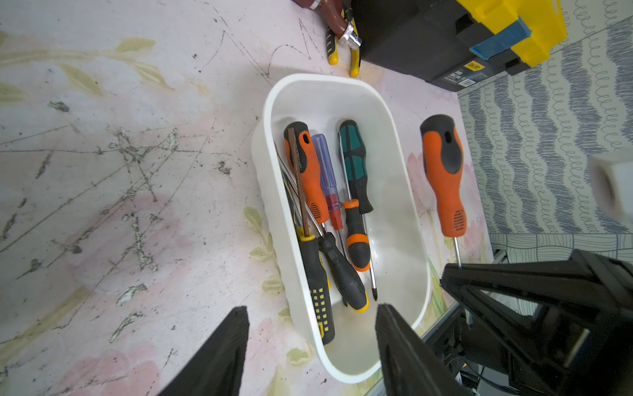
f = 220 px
[INFO] claw alignment to the reddish-brown fitting at (335,20) (centimeters; use signs: + is left and up): [-3.0, +14.4]
[INFO] jaw tips to the reddish-brown fitting at (335,20) forward along the gripper's pointing direction (centimeters): 28.4
